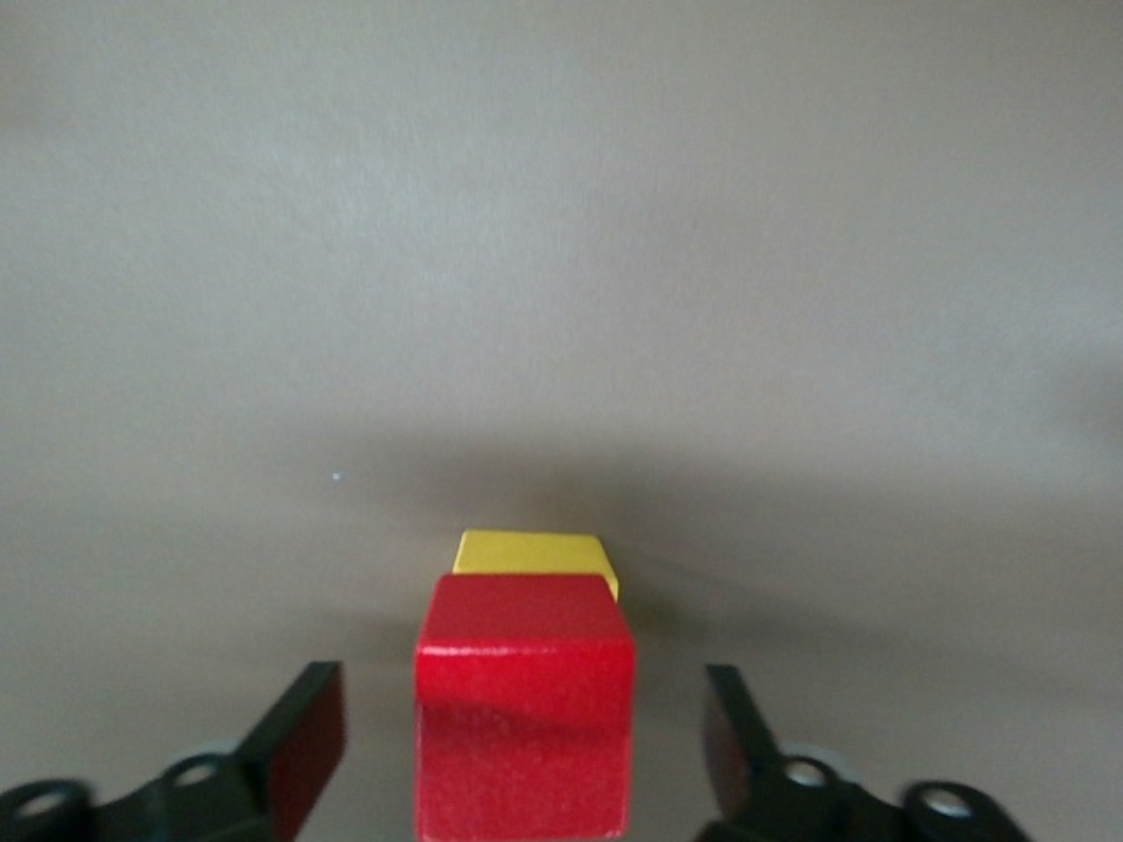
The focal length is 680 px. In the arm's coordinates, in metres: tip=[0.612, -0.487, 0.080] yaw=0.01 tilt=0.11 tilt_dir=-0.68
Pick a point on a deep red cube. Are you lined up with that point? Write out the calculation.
Deep red cube: at (522, 720)
Going straight down, the gripper lands at: (524, 685)
Error right in the picture ≈ 0.000 m
Error up in the picture ≈ -0.004 m
Picture right, in the arm's axes = (cos(yaw), sin(yaw)) = (cos(0.01), sin(0.01)) = (1.000, 0.010)
Picture up, in the arm's axes = (-sin(yaw), cos(yaw)) = (-0.010, 1.000)
Move = error right × picture right + error up × picture up = 0.000 × (1.000, 0.010) + (-0.004) × (-0.010, 1.000) = (0.000, -0.004) m
New position = tip + move = (0.612, -0.487) + (0.000, -0.004) = (0.612, -0.491) m
Distance to move = √(0.000² + (-0.004)²) = 0.004 m
Lined up (within 0.02 m)? 0.004 < 0.02, so yes
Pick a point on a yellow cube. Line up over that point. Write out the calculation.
Yellow cube: at (536, 553)
Going straight down, the gripper lands at: (524, 685)
Error right in the picture ≈ 0.006 m
Error up in the picture ≈ 0.010 m
Picture right, in the arm's axes = (cos(yaw), sin(yaw)) = (cos(0.01), sin(0.01)) = (1.000, 0.010)
Picture up, in the arm's axes = (-sin(yaw), cos(yaw)) = (-0.010, 1.000)
Move = error right × picture right + error up × picture up = 0.006 × (1.000, 0.010) + 0.010 × (-0.010, 1.000) = (0.006, 0.010) m
New position = tip + move = (0.612, -0.487) + (0.006, 0.010) = (0.618, -0.477) m
Distance to move = √(0.006² + 0.010²) = 0.012 m
Already lined up (within 0.02 m)? 0.012 < 0.02, so yes
